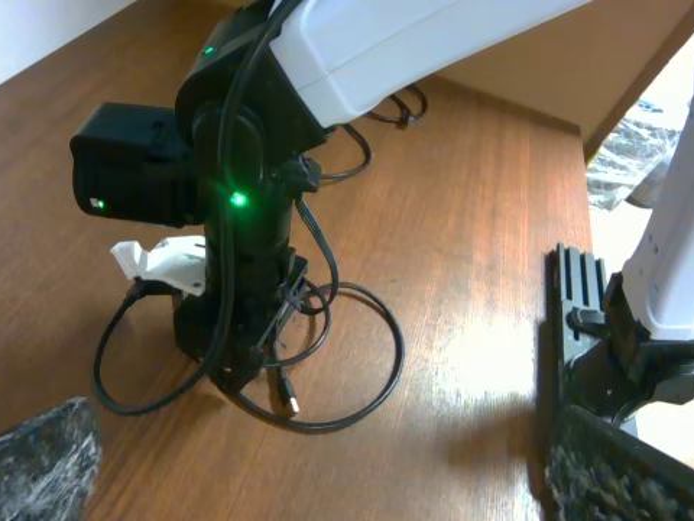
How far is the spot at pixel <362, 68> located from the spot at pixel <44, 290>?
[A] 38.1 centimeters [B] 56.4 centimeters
[A] 38.1 centimeters
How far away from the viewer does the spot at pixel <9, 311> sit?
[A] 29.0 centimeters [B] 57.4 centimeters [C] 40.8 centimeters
[C] 40.8 centimeters
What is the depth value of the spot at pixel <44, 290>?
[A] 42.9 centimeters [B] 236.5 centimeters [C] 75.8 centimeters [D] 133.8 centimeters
[A] 42.9 centimeters
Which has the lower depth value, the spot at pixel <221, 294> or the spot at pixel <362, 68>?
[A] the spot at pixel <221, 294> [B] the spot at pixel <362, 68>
[B] the spot at pixel <362, 68>
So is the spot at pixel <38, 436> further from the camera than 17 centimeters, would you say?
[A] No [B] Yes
[A] No
